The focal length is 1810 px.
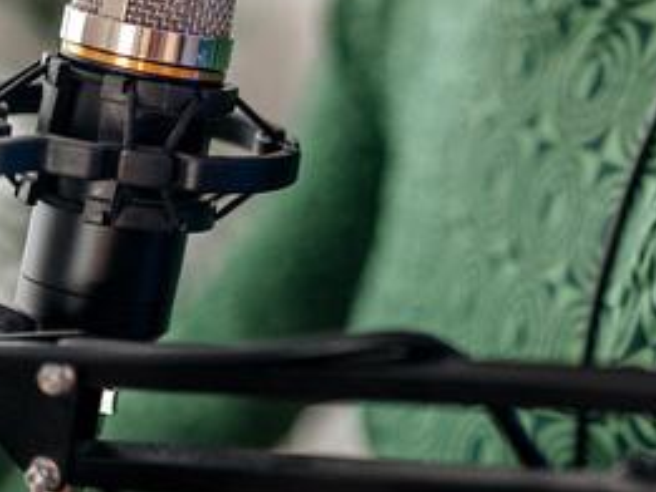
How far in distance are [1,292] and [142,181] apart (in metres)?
1.20

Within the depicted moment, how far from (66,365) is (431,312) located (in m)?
0.45

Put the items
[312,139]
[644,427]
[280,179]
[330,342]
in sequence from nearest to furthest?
[330,342], [280,179], [644,427], [312,139]

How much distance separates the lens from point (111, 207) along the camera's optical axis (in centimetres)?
60

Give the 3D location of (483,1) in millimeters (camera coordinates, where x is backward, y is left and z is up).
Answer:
(-944, -82, 129)

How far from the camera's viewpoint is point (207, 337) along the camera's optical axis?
1.16 meters

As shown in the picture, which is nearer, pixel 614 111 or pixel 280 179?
pixel 280 179

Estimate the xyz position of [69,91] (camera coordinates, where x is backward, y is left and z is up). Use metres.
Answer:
(-0.61, 0.09, 0.05)

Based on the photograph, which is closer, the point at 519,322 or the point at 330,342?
the point at 330,342

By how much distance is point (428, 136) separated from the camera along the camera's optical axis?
3.29 feet

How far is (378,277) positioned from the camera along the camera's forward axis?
1073 mm

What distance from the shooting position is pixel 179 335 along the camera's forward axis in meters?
1.20

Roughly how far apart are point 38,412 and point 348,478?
10cm

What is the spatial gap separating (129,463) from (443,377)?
12 cm

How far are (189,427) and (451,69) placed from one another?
0.31 metres

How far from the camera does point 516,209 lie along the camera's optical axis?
90cm

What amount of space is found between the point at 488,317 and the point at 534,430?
2.9 inches

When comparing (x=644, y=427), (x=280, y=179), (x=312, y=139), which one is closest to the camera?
(x=280, y=179)

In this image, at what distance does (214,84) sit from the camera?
0.61 m

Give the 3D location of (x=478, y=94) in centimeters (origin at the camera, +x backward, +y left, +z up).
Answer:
(-94, -8, 8)

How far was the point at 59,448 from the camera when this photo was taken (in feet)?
1.84

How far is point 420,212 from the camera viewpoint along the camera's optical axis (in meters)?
1.01

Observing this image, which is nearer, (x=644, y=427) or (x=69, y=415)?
(x=69, y=415)
